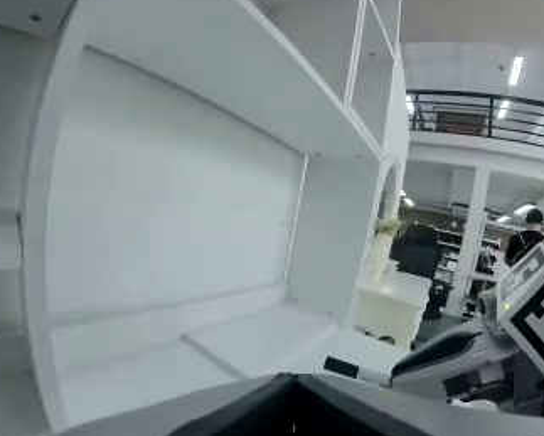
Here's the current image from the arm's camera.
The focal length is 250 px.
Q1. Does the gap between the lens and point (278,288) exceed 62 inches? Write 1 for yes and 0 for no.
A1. 0

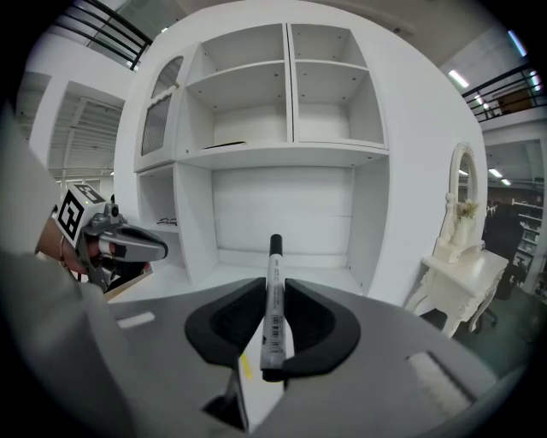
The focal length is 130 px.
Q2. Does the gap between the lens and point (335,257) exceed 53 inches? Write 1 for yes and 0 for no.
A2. 0

